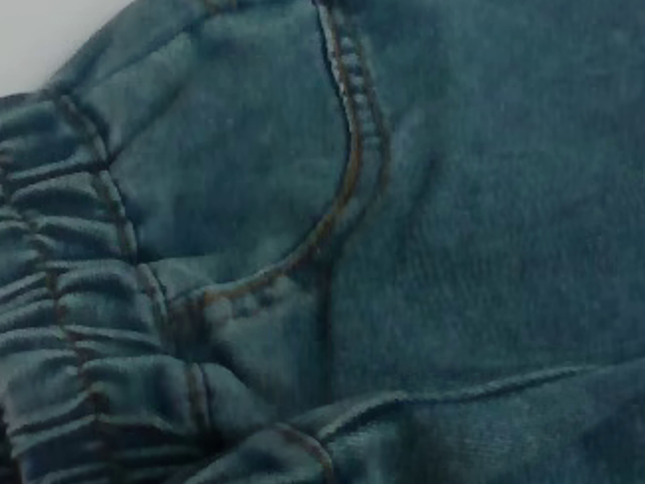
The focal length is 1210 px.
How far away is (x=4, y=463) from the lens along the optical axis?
0.820ft

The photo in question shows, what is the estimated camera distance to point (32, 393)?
0.246 meters

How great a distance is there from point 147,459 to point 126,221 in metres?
0.061

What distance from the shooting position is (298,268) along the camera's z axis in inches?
11.44

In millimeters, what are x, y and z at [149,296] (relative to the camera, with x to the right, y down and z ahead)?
(-39, 12, 272)

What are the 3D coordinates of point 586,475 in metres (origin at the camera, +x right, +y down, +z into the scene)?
(0.059, 0.053, 0.277)

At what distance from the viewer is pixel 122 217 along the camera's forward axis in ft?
0.924

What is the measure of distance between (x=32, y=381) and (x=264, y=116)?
0.099 metres

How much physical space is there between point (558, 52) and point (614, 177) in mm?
42

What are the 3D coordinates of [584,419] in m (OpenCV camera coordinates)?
(0.060, 0.041, 0.284)

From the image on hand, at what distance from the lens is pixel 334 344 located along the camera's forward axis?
28.2 centimetres

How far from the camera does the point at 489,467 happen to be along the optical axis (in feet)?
0.888

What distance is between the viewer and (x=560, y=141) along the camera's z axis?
0.328 m

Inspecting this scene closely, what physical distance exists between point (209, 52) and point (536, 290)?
0.103 m

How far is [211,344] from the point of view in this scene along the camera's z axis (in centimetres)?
27.2

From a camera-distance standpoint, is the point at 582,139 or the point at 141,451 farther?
the point at 582,139

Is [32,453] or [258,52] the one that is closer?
[32,453]

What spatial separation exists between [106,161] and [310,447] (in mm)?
85

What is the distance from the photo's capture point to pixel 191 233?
28.8 cm

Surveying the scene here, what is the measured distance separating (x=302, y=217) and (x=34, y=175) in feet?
0.217
